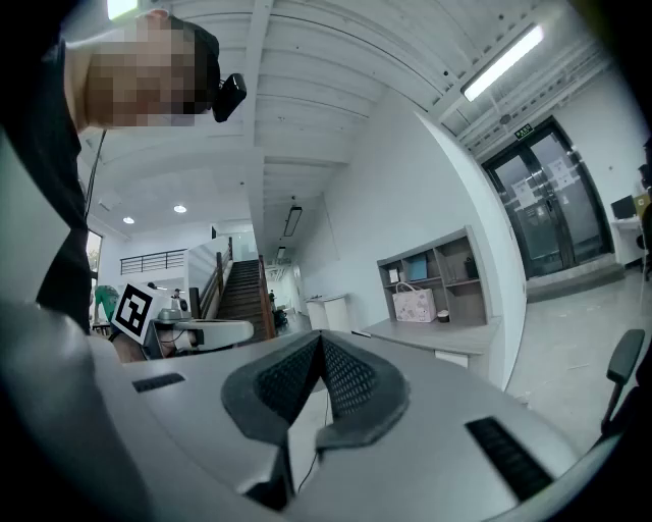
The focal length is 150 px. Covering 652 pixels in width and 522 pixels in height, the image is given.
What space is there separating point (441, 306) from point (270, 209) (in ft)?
10.057

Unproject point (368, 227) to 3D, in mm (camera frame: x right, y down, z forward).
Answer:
(511, -356, 1761)

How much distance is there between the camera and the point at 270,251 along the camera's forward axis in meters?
5.019

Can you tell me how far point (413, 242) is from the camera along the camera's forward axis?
1226mm

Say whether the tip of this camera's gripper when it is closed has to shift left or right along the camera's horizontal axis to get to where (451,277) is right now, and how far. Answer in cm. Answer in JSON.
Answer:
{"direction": "right", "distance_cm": 91.1}

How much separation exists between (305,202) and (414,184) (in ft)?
7.251

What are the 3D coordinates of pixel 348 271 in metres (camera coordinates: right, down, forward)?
(0.360, 0.208, 2.289)

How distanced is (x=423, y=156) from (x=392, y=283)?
1163mm

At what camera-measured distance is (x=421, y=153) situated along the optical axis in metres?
0.979

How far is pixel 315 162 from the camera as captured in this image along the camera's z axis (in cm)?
203.4

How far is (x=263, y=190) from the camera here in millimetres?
2223

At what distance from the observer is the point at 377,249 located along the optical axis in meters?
1.668

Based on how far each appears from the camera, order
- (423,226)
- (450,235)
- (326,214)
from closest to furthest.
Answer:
1. (450,235)
2. (423,226)
3. (326,214)

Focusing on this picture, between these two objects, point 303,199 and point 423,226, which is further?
point 303,199

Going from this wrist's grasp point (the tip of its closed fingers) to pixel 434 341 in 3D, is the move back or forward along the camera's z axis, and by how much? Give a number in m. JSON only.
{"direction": "forward", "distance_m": 0.628}

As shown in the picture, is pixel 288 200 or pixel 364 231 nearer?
pixel 364 231

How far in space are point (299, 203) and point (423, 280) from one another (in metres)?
2.603

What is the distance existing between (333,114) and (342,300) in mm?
2294

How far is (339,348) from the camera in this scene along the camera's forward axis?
87 millimetres

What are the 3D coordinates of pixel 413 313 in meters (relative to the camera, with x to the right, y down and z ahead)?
(0.745, 0.471, 1.156)

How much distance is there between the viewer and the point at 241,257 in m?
6.021

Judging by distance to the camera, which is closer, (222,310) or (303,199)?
(303,199)

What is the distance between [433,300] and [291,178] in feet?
7.990

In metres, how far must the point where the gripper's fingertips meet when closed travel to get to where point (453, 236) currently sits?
1.136

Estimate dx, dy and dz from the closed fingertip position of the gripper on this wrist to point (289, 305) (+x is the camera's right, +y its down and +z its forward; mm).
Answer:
(-1325, 1744, 5486)

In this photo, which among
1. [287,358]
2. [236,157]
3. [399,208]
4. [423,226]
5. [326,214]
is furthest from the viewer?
[326,214]

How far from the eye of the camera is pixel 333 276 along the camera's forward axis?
2771mm
